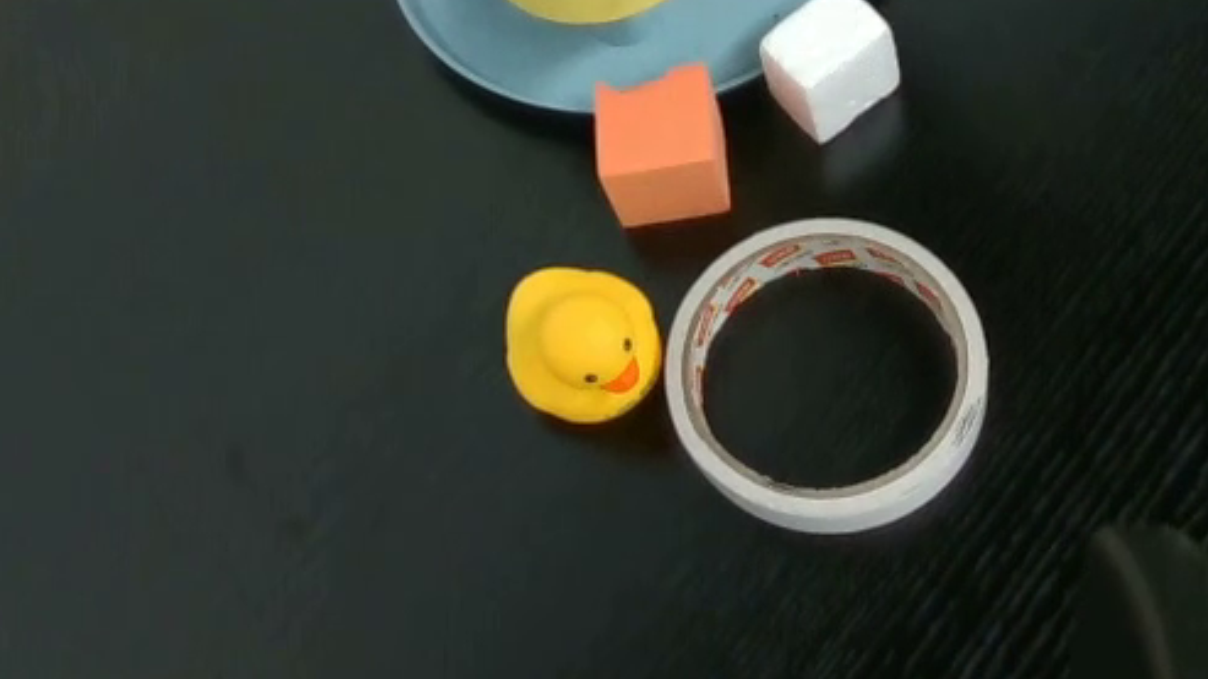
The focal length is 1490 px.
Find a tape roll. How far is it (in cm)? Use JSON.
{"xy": [829, 243], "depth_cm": 46.7}
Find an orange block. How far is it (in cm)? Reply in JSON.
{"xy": [660, 128], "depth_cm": 47.5}
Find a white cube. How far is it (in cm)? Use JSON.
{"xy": [829, 60], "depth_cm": 47.9}
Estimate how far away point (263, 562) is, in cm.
45.6
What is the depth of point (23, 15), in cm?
59.4
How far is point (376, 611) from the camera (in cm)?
44.1
